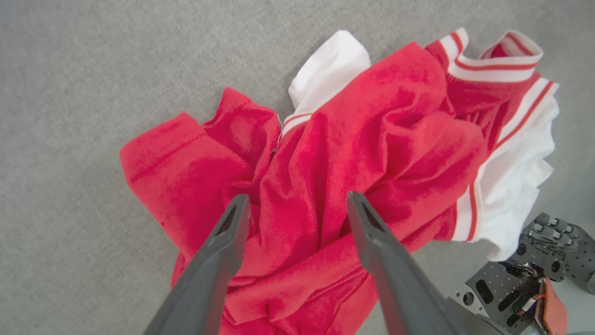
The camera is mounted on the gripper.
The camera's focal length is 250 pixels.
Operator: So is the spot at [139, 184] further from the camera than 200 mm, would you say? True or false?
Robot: false
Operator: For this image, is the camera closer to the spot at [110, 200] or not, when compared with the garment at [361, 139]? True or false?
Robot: false
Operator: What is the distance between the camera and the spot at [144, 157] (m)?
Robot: 0.149 m
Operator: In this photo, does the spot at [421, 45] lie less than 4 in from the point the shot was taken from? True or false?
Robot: false
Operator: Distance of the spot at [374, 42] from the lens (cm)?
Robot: 18.2 cm
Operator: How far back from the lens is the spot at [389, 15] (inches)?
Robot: 7.2 in
